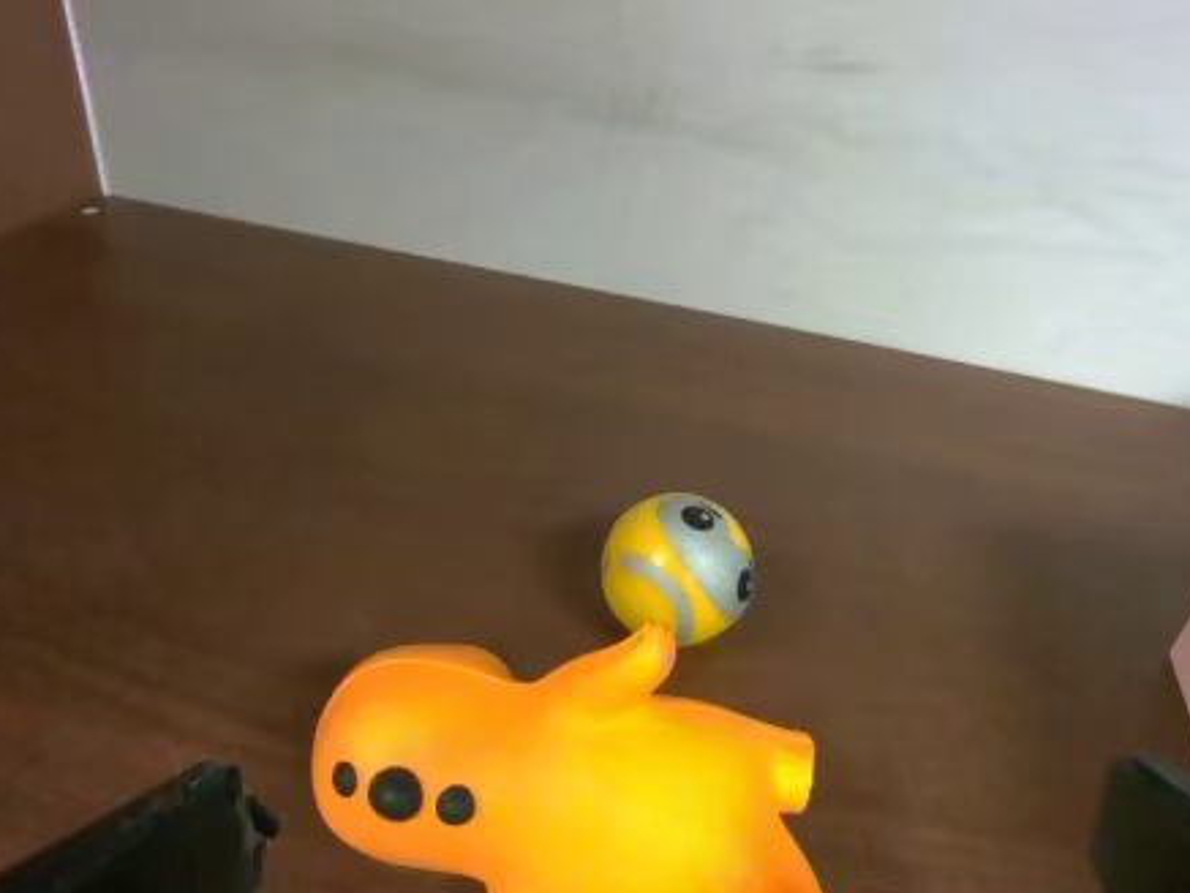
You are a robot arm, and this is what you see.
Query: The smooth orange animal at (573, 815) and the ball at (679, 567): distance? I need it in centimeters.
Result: Approximately 11.0 cm.
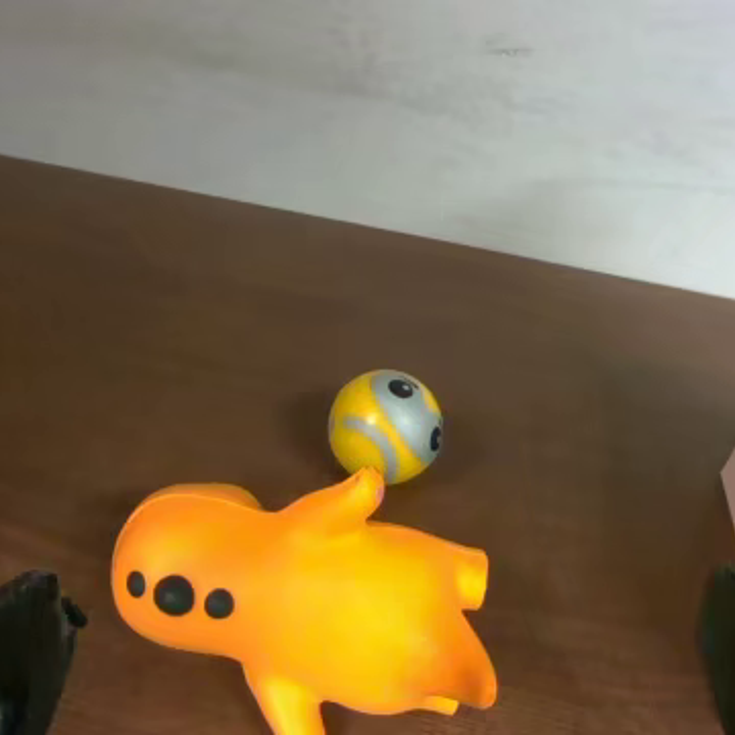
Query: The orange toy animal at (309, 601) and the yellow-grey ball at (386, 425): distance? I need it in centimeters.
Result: Approximately 10.8 cm.
